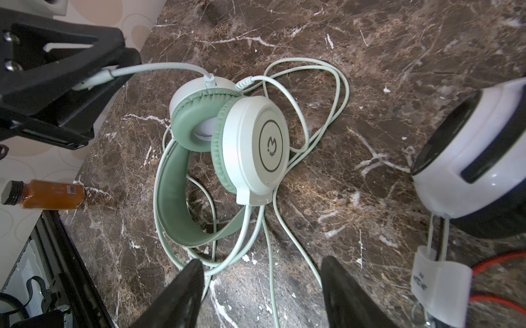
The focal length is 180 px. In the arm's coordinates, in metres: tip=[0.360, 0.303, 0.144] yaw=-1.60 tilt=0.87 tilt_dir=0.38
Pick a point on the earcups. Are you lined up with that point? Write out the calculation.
Earcups: at (256, 141)
Going straight down, the gripper lands at: (309, 243)
Offset right in the picture ~ -0.019 m
Offset up in the picture ~ 0.081 m
Picture right, in the arm's axes = (cos(yaw), sin(yaw)) = (cos(-1.60), sin(-1.60)) = (-0.029, -1.000)
Picture up, in the arm's axes = (-sin(yaw), cos(yaw)) = (1.000, -0.029)
Move = offset right * picture right + offset up * picture up = -0.019 * (-0.029, -1.000) + 0.081 * (1.000, -0.029) = (0.082, 0.017) m
Target = tip + move = (0.360, 0.303) + (0.082, 0.017) = (0.442, 0.320) m
Length of the move = sqrt(0.082**2 + 0.017**2) = 0.084 m
Lined up (within 0.02 m)? 0.084 >= 0.02, so no
